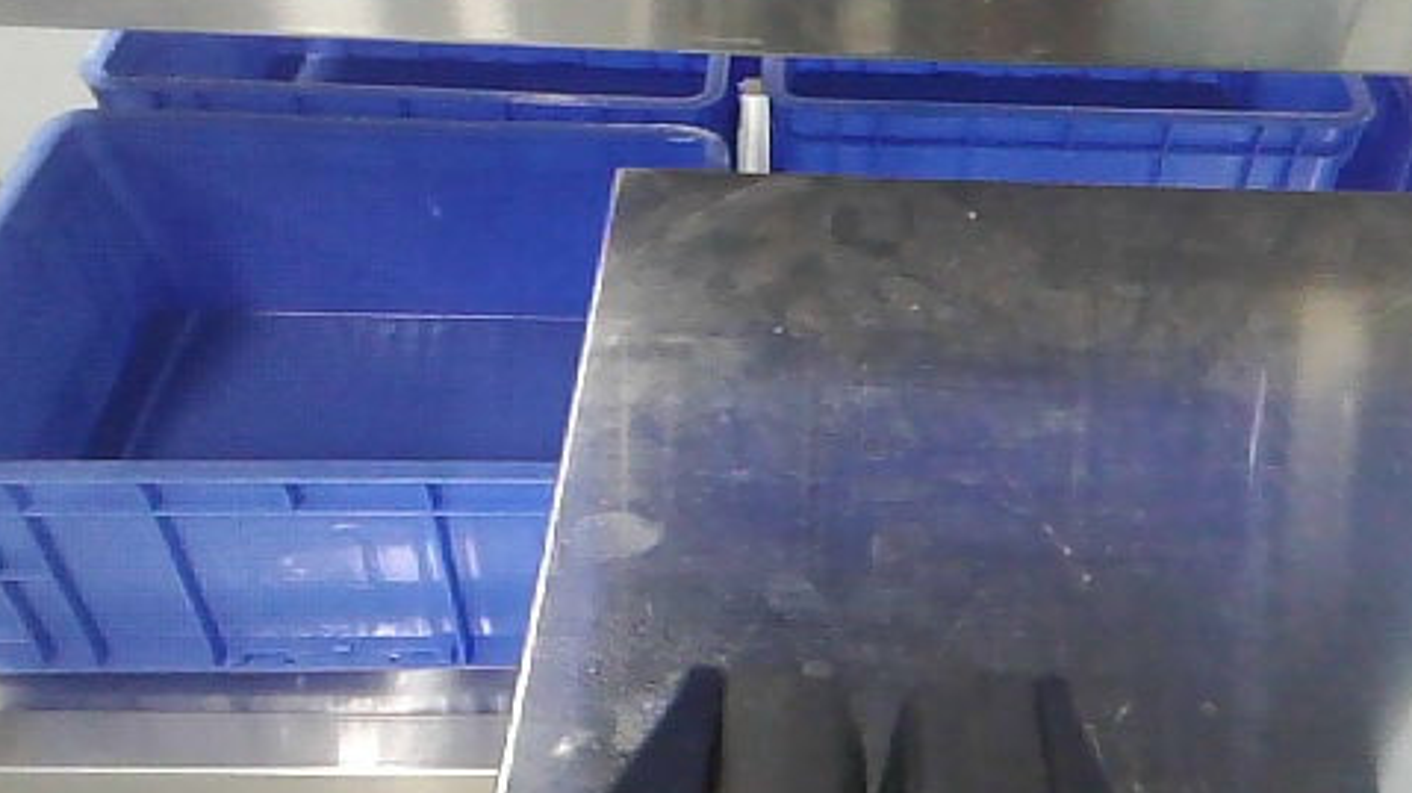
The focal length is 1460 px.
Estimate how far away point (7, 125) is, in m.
1.265
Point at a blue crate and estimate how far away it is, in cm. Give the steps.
Position in the image: (254, 361)
Edge pixels: (314, 668), (326, 123)
Size in the image = sqrt((326 - 314)^2 + (668 - 123)^2) = 545 px
Actual size ≈ 34.1 cm
Depth = focal length * actual size / size in the image = 1460 * 34.1 / 545 = 91.4 cm
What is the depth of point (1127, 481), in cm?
39.9
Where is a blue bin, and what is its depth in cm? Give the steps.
Position in the image: (137, 66)
Edge pixels: (83, 68), (731, 96)
Size in the image = sqrt((731 - 83)^2 + (96 - 68)^2) = 649 px
Actual size ≈ 41.1 cm
Depth = focal length * actual size / size in the image = 1460 * 41.1 / 649 = 92.5 cm
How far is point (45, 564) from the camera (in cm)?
74.6
